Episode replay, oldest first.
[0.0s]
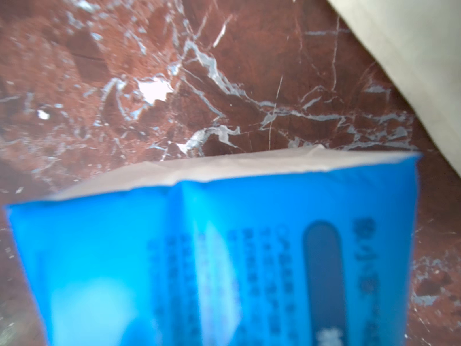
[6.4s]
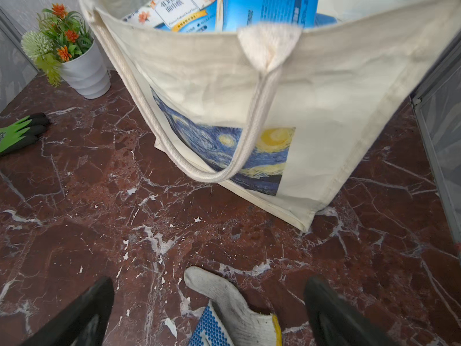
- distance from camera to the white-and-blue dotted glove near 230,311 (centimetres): 29
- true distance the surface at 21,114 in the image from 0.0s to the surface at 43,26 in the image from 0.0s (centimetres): 6
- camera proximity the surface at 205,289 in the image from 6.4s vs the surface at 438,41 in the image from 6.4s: surface at 438,41 in the image from 6.4s
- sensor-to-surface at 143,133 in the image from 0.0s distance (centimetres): 13
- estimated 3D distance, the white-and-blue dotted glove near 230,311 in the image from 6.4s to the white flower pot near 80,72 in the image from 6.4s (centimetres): 60
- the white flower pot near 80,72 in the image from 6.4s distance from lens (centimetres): 45
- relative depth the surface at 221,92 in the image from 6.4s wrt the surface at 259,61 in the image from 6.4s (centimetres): 5
